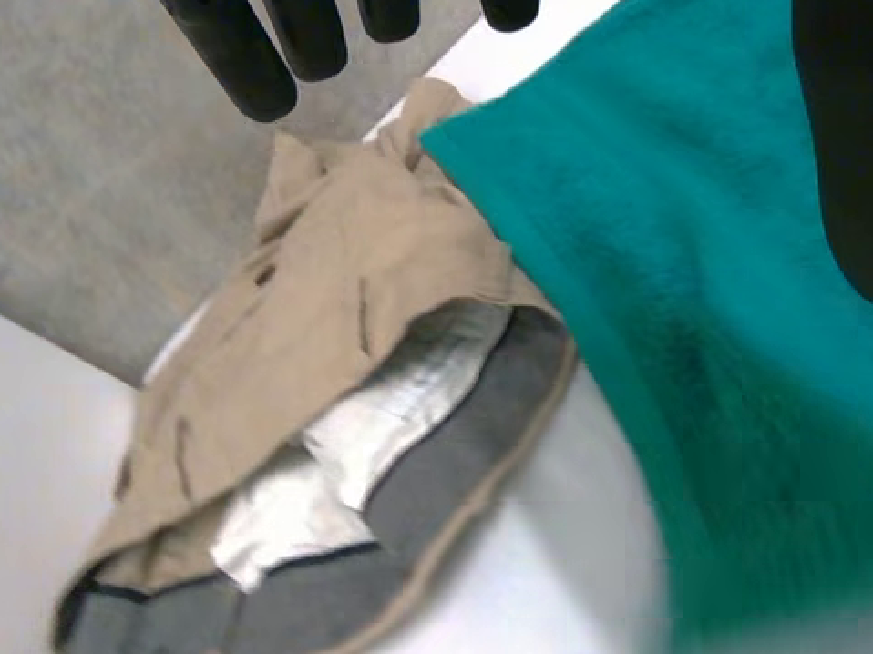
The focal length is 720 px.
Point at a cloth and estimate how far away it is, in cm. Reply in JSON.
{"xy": [299, 507], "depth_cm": 32.6}
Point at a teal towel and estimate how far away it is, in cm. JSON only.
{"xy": [839, 449], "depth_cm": 21.3}
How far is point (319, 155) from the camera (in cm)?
60.2
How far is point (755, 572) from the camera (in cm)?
20.7
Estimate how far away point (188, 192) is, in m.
0.600
